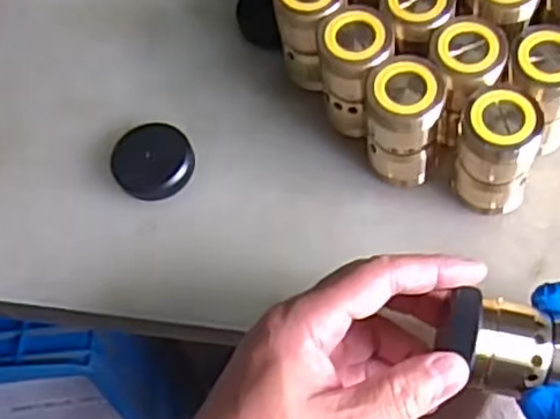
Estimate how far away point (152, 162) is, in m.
0.42
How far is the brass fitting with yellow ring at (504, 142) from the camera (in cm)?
39.5
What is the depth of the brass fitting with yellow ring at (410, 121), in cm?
40.8
